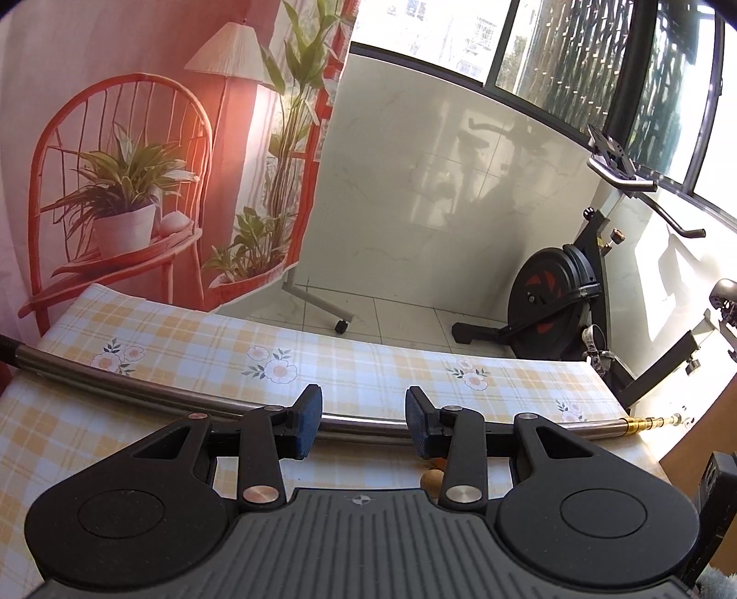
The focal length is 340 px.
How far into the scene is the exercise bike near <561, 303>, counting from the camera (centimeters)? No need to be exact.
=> 109cm
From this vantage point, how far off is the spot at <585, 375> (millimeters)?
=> 548mm
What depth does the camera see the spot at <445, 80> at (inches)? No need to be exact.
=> 41in
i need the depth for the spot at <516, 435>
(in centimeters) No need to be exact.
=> 8cm
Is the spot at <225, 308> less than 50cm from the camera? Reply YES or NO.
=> NO
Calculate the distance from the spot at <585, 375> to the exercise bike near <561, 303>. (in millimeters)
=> 639mm
